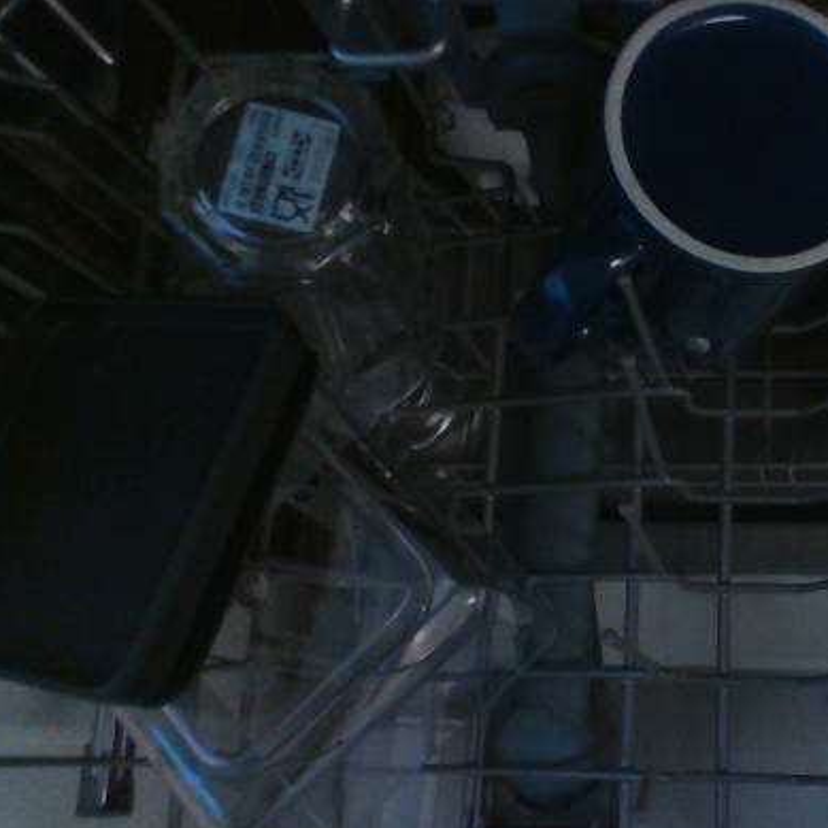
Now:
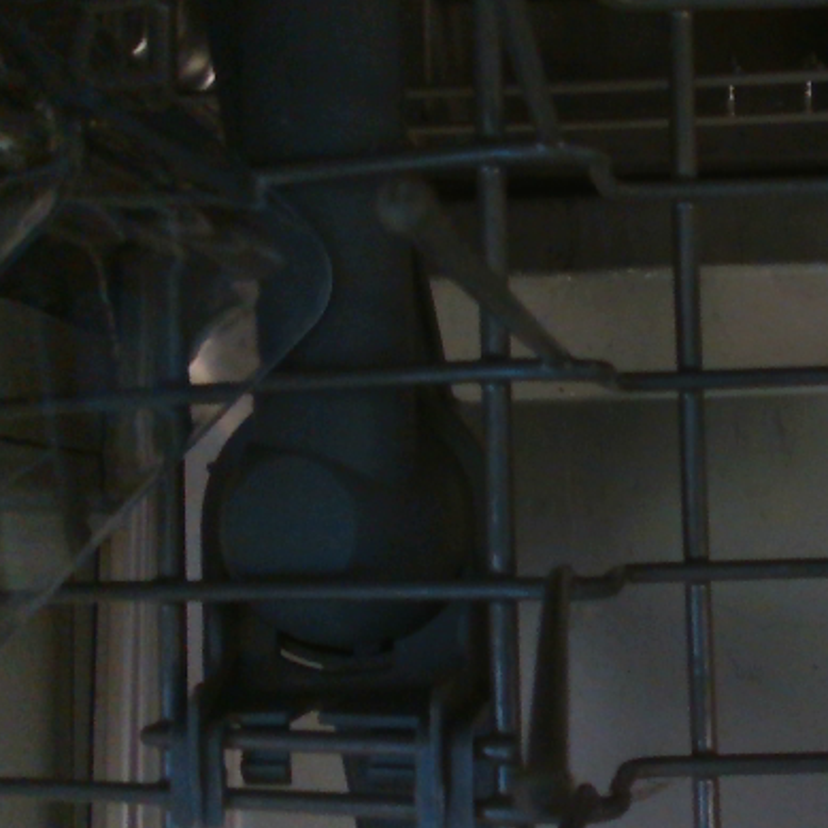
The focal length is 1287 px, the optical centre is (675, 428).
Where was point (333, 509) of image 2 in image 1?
[550, 733]
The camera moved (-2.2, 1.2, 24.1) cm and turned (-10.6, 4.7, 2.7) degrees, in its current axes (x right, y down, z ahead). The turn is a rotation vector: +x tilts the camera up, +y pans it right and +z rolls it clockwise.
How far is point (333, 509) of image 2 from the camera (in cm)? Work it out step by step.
Match in image 1: (550, 733)
Lens distortion: small
With the camera's turn undone = (550, 733) rotated by (10.6, -4.7, -2.7) degrees = (456, 499)
Shift in x = 456 - 333 = 123 px
Pixels from centre = 456 - 675 = -219 px
Depth = (focal length * move right - pixels from centre * move ahead) / shift = (1287 * (-2.2) - (-219) * 24.1) / 123 = (-2831.4 - (-5277.9)) / 123 = 2446.5 / 123 = 19.9 cm
